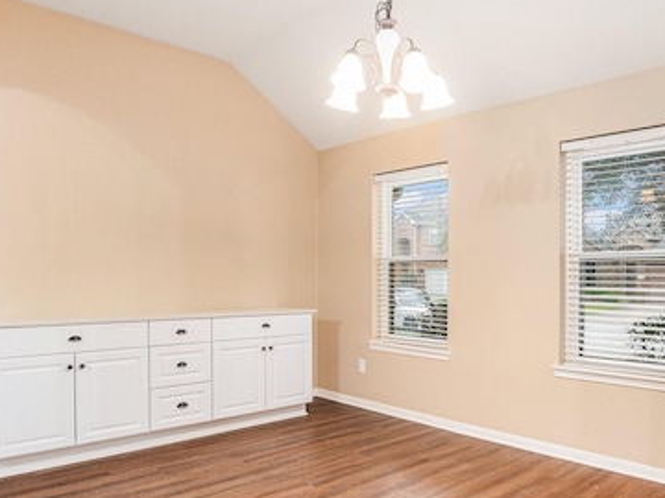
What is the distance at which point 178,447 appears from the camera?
4027 mm

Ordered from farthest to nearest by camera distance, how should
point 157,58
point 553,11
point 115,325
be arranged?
point 157,58 > point 115,325 > point 553,11

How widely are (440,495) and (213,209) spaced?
9.80ft

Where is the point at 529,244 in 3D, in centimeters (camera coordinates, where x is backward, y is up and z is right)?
(-380, 3, 131)

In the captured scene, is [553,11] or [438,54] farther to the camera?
[438,54]

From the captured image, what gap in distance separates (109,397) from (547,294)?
2.84 metres

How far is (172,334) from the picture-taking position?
160 inches

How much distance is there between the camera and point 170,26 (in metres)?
4.45

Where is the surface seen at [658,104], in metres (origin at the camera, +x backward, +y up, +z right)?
(-3.19, 0.82, 1.83)

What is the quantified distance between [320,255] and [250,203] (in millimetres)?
832

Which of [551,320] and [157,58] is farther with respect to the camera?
[157,58]

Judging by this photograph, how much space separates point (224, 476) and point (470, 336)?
1923 millimetres

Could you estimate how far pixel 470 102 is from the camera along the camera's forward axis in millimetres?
4155

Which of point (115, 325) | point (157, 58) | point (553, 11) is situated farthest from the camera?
point (157, 58)

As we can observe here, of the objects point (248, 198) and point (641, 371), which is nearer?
point (641, 371)

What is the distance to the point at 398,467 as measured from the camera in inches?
135

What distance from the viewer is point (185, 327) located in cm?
414

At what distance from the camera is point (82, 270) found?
432 cm

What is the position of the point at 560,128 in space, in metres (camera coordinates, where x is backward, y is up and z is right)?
(-3.67, 0.76, 1.45)

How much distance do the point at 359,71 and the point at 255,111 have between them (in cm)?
290

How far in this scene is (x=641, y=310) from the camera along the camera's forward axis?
3.28 meters

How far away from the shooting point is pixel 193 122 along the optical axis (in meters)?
4.89

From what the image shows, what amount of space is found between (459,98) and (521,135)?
0.55 metres
